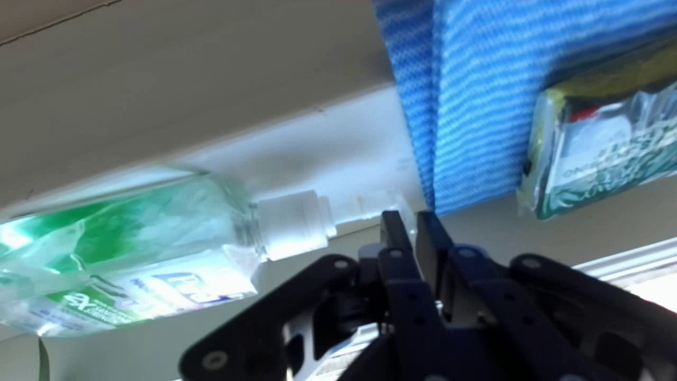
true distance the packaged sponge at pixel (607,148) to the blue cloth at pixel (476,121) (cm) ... 5.4
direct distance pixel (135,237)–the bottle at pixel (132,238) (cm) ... 0.1
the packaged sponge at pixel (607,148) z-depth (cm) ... 15.6
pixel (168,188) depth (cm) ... 16.2
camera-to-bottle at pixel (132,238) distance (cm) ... 15.9
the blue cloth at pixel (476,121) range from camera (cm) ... 15.7
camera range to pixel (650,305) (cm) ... 10.1
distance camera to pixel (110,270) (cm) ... 15.8
